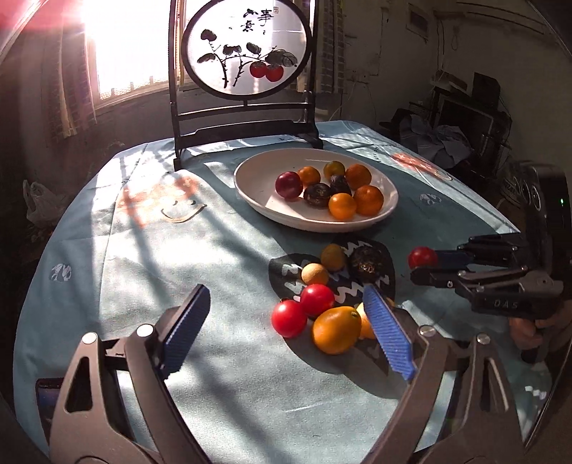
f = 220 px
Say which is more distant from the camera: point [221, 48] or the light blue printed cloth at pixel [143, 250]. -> Probably point [221, 48].
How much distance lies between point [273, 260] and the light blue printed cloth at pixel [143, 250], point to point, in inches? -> I get 6.5 in.
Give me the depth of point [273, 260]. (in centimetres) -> I'd estimate 23.5 cm.
